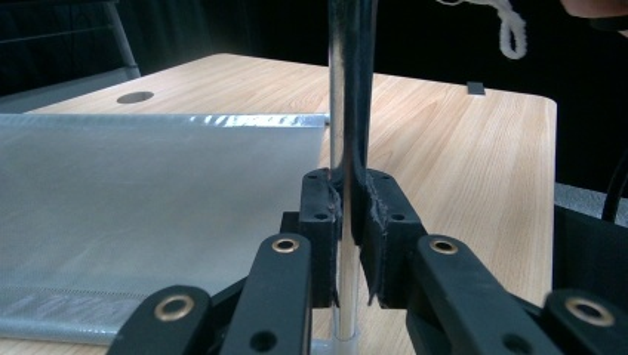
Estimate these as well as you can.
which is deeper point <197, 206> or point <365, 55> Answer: point <197, 206>
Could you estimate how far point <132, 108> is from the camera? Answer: 0.431 meters
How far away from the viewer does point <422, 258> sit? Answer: 0.065 meters
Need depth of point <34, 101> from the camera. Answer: 1.363 meters
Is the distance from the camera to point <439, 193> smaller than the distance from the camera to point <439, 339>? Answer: no
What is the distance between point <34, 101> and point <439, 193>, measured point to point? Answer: 1.739 meters
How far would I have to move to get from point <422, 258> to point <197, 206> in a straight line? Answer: 0.219 meters
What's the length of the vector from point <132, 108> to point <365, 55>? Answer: 0.446 meters
